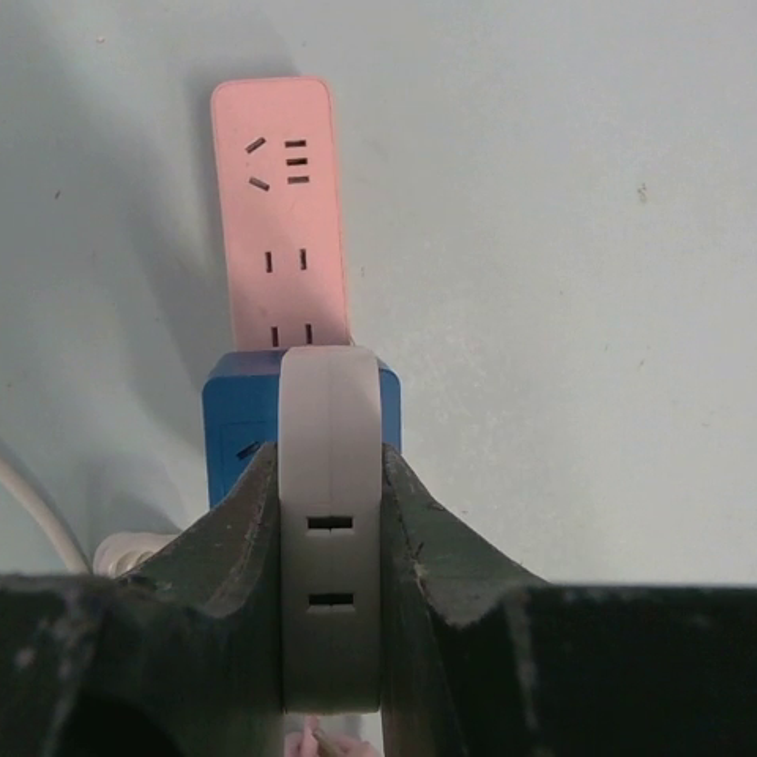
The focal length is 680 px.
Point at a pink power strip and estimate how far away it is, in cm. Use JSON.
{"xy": [272, 111], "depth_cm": 24.8}
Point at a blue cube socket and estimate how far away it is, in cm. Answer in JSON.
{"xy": [243, 377], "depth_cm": 20.2}
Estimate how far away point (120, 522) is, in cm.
29.1
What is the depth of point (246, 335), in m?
0.261
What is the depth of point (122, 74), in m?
0.264
